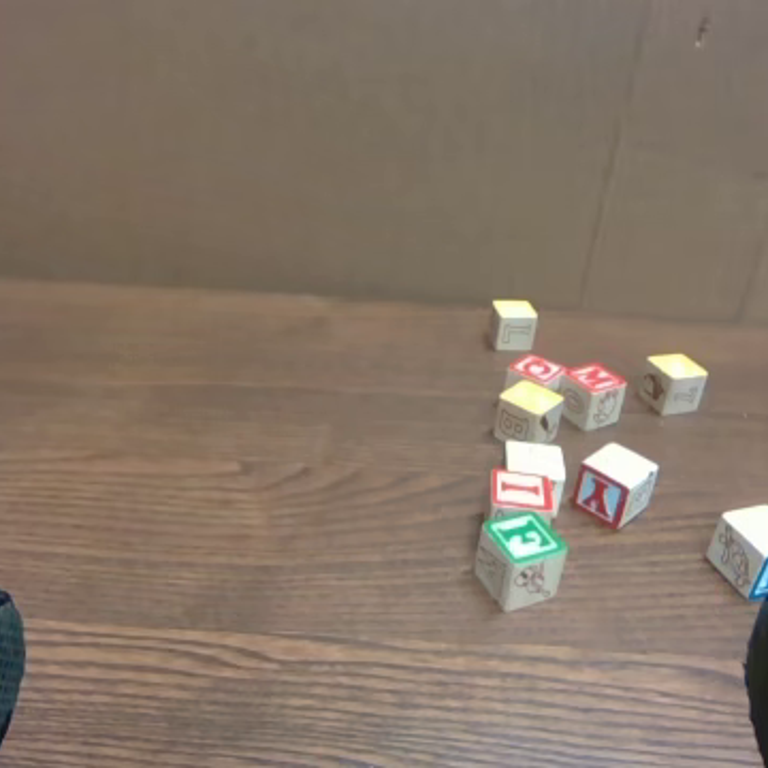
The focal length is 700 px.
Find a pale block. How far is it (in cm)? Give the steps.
Pixel: (617, 476)
Edge pixels: (597, 520), (631, 451)
Size in pixels = √((631 − 597)² + (520 − 451)²) = 77 px
Real size ≈ 4.2 cm
Depth = focal length × real size / size in pixels = 700 × 4.2 / 77 = 38.2 cm
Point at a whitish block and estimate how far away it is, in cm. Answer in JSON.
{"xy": [760, 553], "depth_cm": 31.9}
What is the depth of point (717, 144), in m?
0.55
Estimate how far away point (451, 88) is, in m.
0.55
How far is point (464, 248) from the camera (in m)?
0.61
